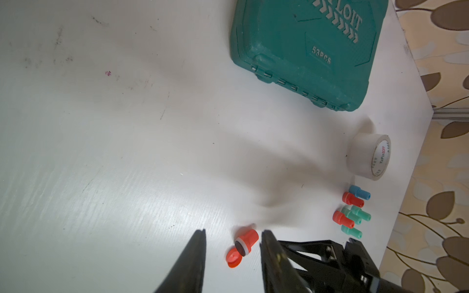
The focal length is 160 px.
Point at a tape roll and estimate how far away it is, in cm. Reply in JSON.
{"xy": [369, 157], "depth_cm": 34.3}
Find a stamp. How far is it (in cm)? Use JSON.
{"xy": [247, 239], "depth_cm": 25.7}
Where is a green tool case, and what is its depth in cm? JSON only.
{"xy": [304, 50], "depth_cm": 19.7}
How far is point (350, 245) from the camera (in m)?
0.218
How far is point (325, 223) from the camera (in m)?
0.378
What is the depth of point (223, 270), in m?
0.258
